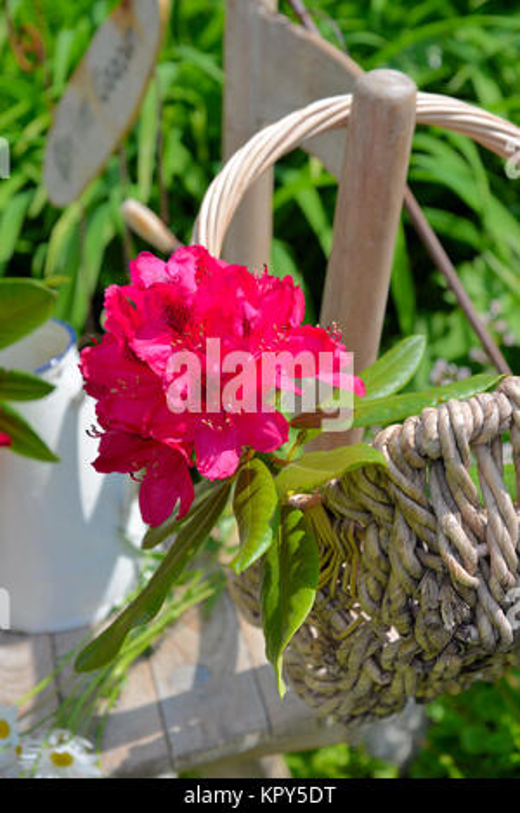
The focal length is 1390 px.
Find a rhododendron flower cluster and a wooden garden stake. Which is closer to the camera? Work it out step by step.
Rhododendron flower cluster: pixel (193, 378), depth ~ 70.9 cm
Wooden garden stake: pixel (368, 215), depth ~ 90.5 cm
Compare the depths: 70.9 < 90.5
Answer: rhododendron flower cluster
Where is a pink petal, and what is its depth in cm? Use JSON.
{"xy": [122, 453], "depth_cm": 74.6}
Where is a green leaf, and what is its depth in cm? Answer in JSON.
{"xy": [288, 586], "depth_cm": 74.5}
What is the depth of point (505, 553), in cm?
71.9
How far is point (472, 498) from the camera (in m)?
0.720
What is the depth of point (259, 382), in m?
0.718
